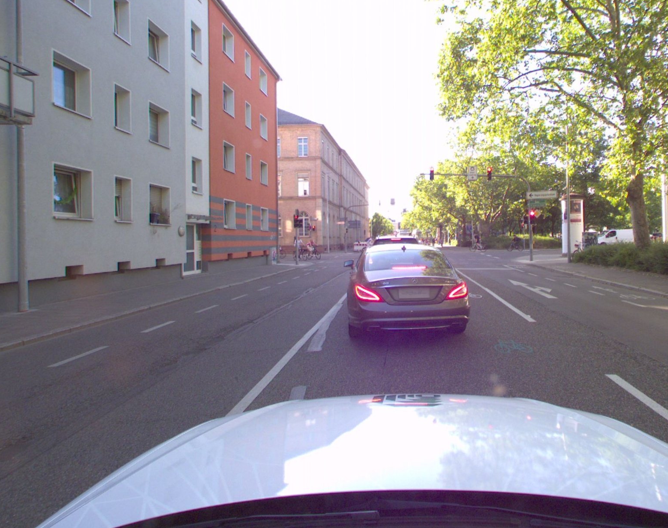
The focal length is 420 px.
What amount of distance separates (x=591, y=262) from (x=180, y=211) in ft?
59.9

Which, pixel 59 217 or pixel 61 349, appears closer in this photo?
pixel 61 349

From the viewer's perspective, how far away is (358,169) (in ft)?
235

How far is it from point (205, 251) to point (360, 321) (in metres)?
14.9

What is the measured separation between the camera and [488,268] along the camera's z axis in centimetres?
1980

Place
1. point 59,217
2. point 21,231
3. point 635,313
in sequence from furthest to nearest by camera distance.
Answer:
point 59,217
point 21,231
point 635,313

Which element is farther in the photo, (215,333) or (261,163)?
(261,163)

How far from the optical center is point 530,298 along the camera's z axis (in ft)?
32.4

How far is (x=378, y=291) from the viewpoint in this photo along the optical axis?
576cm

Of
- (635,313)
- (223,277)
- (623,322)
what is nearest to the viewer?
(623,322)

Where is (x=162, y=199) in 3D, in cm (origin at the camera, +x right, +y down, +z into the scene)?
(-602, -236, 1621)

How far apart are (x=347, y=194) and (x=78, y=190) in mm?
51903

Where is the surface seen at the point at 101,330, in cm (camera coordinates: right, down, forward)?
(-418, 118, 866)

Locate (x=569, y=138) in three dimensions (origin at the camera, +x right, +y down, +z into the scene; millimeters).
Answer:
(11256, -5901, 18178)

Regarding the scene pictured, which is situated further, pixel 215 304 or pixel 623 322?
pixel 215 304

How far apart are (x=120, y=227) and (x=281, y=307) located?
6.47 metres

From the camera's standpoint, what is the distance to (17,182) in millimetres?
10354

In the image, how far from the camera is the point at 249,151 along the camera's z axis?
2365 centimetres

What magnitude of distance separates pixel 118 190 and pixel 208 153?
589cm

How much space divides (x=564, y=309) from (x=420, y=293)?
442cm

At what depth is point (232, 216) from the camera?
21906 millimetres

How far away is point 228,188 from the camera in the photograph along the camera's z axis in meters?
21.1

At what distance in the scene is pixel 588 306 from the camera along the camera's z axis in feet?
28.2
